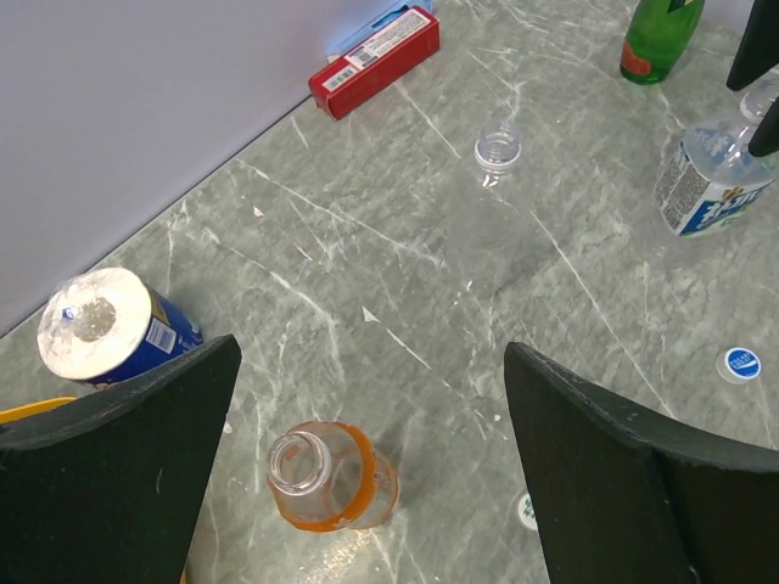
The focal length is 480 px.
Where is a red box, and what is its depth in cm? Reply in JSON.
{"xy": [409, 39], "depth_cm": 60.9}
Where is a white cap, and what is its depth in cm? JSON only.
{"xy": [739, 365], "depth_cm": 41.8}
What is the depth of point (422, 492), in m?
0.418
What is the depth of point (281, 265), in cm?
53.5
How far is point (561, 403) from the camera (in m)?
0.100
